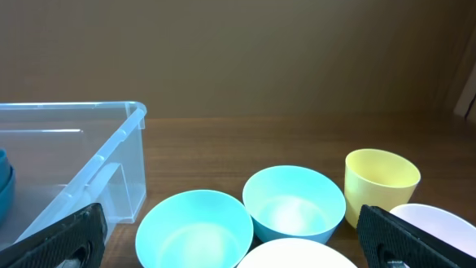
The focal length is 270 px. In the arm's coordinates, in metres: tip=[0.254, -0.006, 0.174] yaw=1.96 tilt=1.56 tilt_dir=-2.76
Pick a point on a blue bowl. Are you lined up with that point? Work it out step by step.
Blue bowl: pixel (194, 234)
Where the gripper would land if lowered straight down: below the image
Offset right in the image ≈ -0.055 m
Offset up in the image ≈ 0.158 m
Image right, in the arm's axes = (cos(yaw), sin(yaw)) = (cos(1.96), sin(1.96)) = (-0.379, 0.925)
Image up, in the arm's axes = (-sin(yaw), cos(yaw)) = (-0.925, -0.379)
Move = offset right · image right + offset up · image up = -0.055 · (-0.379, 0.925) + 0.158 · (-0.925, -0.379) = (-0.125, -0.111) m
Target = tip + move = (0.254, -0.006) + (-0.125, -0.111) = (0.129, -0.117) m
Length of the move = √((-0.125)² + (-0.111)²) = 0.167 m
Lined up (within 0.02 m)? 0.167 ≥ 0.02, so no
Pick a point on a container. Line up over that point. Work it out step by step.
Container: pixel (72, 144)
Where the gripper would land if lowered straight down: below the image
Offset right in the image ≈ -0.229 m
Offset up in the image ≈ 0.238 m
Image right, in the arm's axes = (cos(yaw), sin(yaw)) = (cos(1.96), sin(1.96)) = (-0.379, 0.925)
Image up, in the arm's axes = (-sin(yaw), cos(yaw)) = (-0.925, -0.379)
Move = offset right · image right + offset up · image up = -0.229 · (-0.379, 0.925) + 0.238 · (-0.925, -0.379) = (-0.133, -0.302) m
Target = tip + move = (0.254, -0.006) + (-0.133, -0.302) = (0.121, -0.308) m
Length of the move = √((-0.133)² + (-0.302)²) = 0.330 m
Lined up before the move (within 0.02 m)? 0.330 ≥ 0.02, so no
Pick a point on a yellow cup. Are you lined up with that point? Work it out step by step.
Yellow cup: pixel (382, 174)
Where the gripper would land if lowered straight down: below the image
Offset right in the image ≈ 0.184 m
Offset up in the image ≈ 0.206 m
Image right, in the arm's axes = (cos(yaw), sin(yaw)) = (cos(1.96), sin(1.96)) = (-0.379, 0.925)
Image up, in the arm's axes = (-sin(yaw), cos(yaw)) = (-0.925, -0.379)
Move = offset right · image right + offset up · image up = 0.184 · (-0.379, 0.925) + 0.206 · (-0.925, -0.379) = (-0.260, 0.092) m
Target = tip + move = (0.254, -0.006) + (-0.260, 0.092) = (-0.006, 0.086) m
Length of the move = √((-0.260)² + 0.092²) = 0.276 m
Lined up (within 0.02 m)? 0.276 ≥ 0.02, so no
